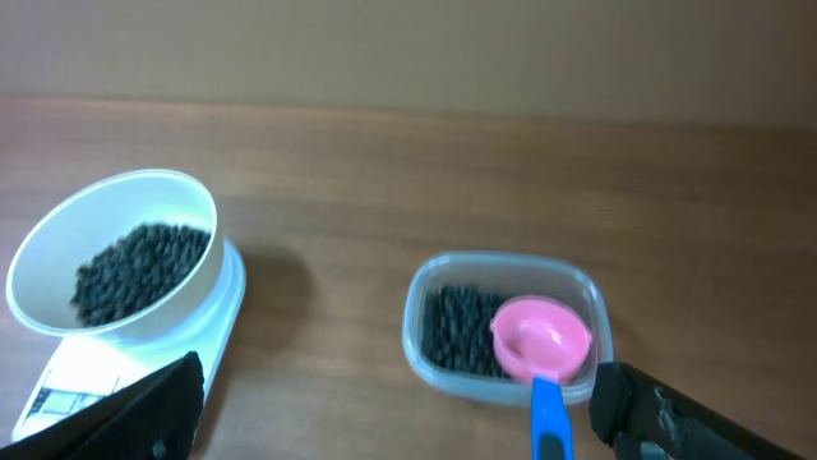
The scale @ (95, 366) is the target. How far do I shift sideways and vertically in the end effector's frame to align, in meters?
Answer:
Left: 0.280 meters and down: 0.194 meters
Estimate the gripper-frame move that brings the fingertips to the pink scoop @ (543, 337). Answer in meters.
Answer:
Right: 0.118 meters, down: 0.162 meters and forward: 0.214 meters
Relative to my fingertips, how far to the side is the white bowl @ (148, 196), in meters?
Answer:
Left: 0.258 meters
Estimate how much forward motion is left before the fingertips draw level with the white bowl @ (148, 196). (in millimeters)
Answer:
314 millimeters
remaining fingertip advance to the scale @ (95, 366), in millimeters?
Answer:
211 millimeters
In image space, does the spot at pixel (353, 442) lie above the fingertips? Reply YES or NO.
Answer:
NO
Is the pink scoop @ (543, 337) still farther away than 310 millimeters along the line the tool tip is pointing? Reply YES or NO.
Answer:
NO
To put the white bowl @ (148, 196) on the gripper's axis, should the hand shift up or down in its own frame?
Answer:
Down
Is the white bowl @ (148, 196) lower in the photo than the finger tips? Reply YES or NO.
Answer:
NO
